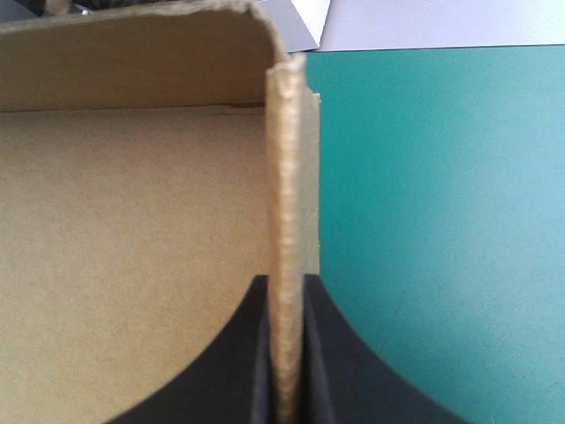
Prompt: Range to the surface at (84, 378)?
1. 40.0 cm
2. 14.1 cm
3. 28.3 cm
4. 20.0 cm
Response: 4

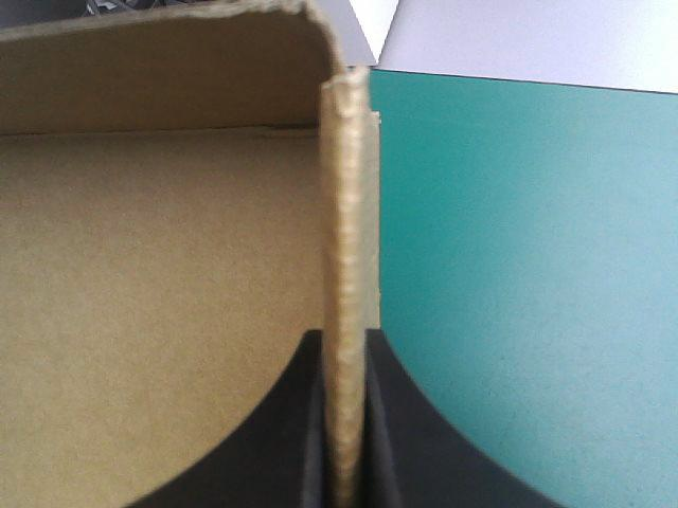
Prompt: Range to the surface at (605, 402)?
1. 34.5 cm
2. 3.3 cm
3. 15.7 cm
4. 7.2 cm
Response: 1

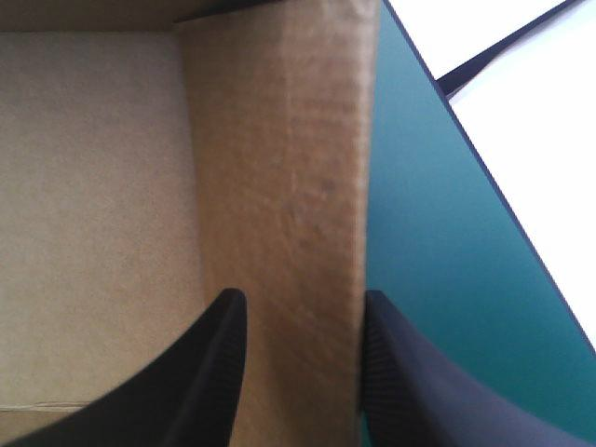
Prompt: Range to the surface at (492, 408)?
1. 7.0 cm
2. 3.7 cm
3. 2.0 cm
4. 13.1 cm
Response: 1

